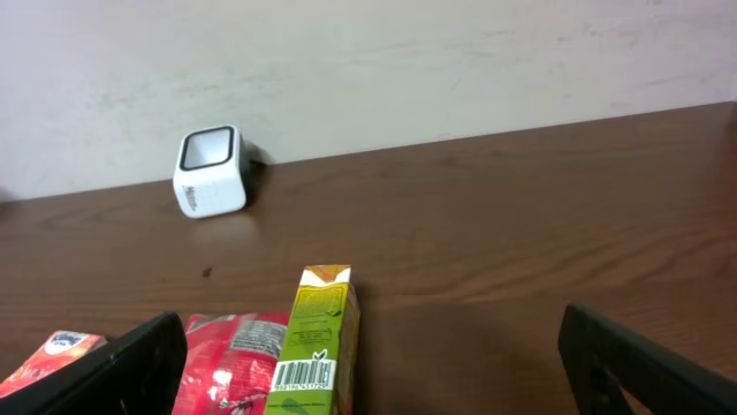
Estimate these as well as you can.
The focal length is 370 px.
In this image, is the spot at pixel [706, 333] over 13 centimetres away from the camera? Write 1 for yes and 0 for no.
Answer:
1
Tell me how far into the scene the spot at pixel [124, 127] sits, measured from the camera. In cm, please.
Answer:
60.0 centimetres
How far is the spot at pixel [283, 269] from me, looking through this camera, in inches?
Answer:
15.4 inches
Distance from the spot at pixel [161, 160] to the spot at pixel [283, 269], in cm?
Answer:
38.3 centimetres
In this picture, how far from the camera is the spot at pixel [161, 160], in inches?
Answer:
24.9 inches
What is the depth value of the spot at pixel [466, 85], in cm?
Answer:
56.4 centimetres
